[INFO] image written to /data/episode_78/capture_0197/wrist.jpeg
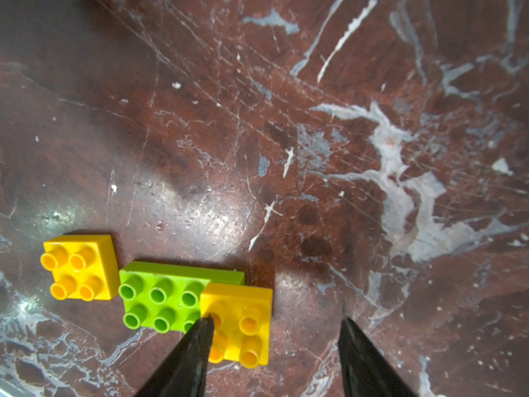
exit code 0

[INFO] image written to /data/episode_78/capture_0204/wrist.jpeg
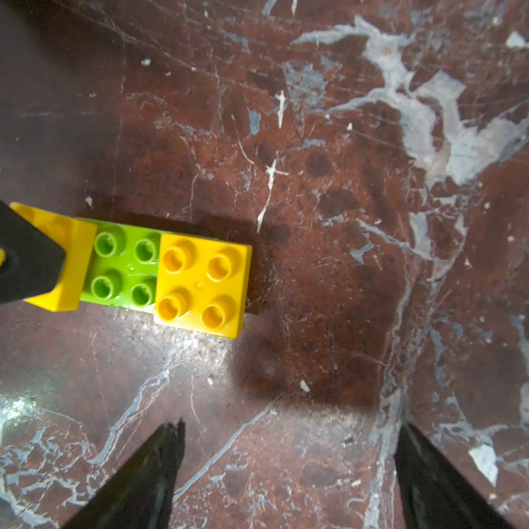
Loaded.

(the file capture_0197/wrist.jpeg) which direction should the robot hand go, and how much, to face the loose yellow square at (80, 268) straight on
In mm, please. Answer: 98 to the left / 9 up
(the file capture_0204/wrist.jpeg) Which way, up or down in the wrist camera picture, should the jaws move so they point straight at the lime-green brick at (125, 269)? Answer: up
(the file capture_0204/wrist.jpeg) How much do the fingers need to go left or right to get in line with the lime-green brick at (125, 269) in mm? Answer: 62 to the left
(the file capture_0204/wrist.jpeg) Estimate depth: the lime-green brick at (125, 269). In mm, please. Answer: 114
